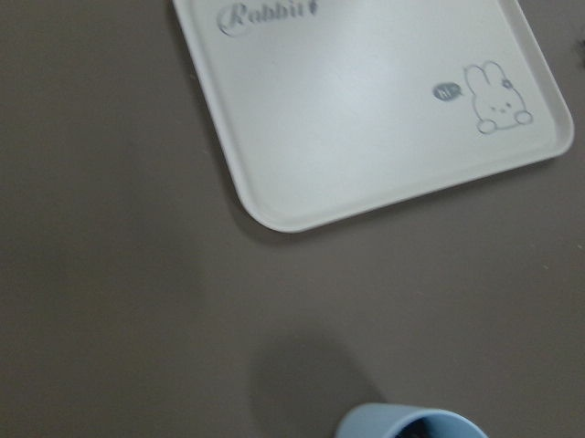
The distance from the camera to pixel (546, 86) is 14.8 inches.
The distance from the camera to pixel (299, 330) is 10.9 inches.
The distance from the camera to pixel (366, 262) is 11.7 inches.
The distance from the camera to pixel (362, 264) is 11.7 inches.
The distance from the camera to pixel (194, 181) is 11.1 inches.
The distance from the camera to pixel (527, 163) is 13.9 inches.
